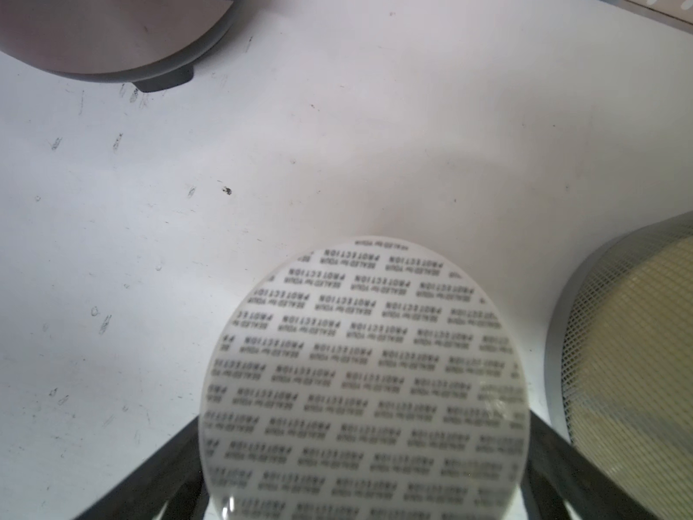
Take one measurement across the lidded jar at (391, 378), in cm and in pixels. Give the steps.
True size ≈ 7.8 cm
Edges: (205, 378), (523, 378)
Apparent size = 523 − 205 = 318 px
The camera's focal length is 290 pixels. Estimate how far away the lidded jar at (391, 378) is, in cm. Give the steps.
Distance = focal length × true size / apparent size = 290 × 7.8 / 318 = 7.1 cm
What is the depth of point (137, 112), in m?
0.210
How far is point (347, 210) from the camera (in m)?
0.209
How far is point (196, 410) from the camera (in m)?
0.182
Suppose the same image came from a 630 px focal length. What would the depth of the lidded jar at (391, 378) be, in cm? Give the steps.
Distance = focal length × true size / apparent size = 630 × 7.8 / 318 = 15.5 cm
